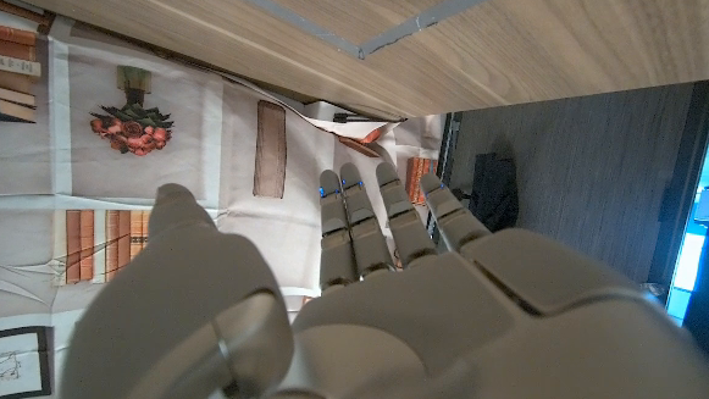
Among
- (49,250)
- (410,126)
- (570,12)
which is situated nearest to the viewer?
(570,12)

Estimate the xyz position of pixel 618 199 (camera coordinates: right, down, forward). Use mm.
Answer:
(1064, 1, 1165)

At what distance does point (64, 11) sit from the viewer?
1.081 ft

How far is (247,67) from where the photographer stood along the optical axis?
1.373 feet

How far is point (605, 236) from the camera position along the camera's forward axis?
1.199 meters

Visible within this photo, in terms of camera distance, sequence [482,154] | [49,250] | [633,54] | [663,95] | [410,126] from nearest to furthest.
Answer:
1. [633,54]
2. [49,250]
3. [410,126]
4. [663,95]
5. [482,154]

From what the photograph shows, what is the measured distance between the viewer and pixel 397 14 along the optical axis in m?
0.235

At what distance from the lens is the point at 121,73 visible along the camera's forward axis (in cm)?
36.6

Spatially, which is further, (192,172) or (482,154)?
(482,154)

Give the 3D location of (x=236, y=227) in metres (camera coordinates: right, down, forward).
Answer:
(-0.202, 0.044, 0.451)

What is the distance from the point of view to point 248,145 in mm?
443

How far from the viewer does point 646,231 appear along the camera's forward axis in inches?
43.53

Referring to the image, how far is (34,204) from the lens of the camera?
0.337m

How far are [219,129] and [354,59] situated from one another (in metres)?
0.242

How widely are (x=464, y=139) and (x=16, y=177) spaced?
1.777 meters

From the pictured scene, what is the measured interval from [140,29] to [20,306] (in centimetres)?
38.1

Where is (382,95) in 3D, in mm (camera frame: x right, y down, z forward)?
(44, -152, 439)

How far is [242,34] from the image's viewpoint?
314 mm

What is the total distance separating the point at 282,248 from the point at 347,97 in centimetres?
27.4

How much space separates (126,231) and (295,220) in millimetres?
258

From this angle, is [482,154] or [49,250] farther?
[482,154]

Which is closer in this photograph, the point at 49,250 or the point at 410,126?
the point at 49,250

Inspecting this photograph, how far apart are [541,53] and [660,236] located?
1292 millimetres
